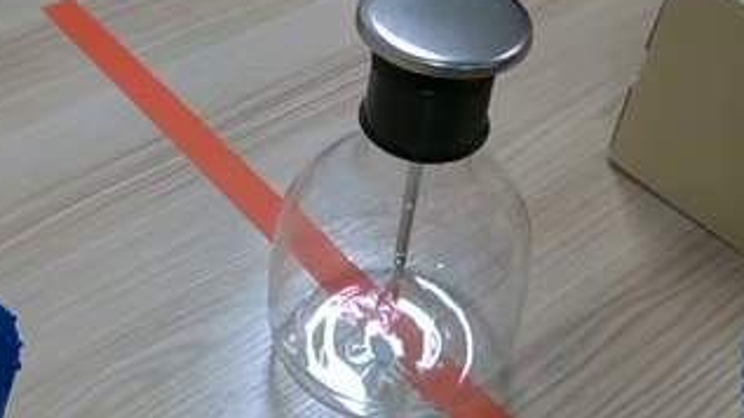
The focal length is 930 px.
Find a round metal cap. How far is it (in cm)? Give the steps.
Pixel: (435, 22)
Edges: (357, 23), (531, 23)
Size in pixels = 531 − 357 = 174 px
Actual size ≈ 4.8 cm
Depth = focal length × actual size / size in pixels = 930 × 4.8 / 174 = 25.7 cm
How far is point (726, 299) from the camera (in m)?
0.392
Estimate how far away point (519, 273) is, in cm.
31.6
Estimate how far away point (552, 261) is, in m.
0.404
